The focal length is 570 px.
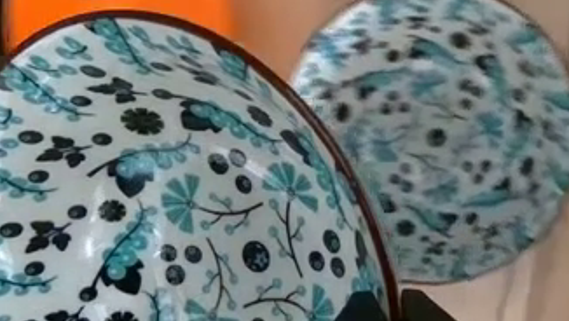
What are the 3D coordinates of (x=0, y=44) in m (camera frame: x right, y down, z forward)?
(-0.171, -0.069, 0.370)

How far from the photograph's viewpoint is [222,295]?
0.518 feet

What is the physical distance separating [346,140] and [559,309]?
13.3cm

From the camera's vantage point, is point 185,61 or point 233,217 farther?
point 233,217

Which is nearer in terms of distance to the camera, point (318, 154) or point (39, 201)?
point (318, 154)

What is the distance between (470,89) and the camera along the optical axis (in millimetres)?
261

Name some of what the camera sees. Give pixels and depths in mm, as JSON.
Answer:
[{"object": "speckled green-and-white mini bowl", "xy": [156, 234], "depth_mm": 162}]

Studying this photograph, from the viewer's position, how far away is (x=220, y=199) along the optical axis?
0.15m

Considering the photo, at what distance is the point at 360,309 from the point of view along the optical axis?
0.300 feet

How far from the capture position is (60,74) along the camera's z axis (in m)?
0.14

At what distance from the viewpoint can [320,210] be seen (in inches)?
5.35

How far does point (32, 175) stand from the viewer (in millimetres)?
153

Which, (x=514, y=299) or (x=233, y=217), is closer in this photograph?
(x=233, y=217)

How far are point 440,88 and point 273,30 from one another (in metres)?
0.10

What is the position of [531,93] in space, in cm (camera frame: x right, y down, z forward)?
(10.4, -2.8, 23.3)

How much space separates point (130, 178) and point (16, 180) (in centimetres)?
2.8

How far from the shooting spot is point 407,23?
247mm
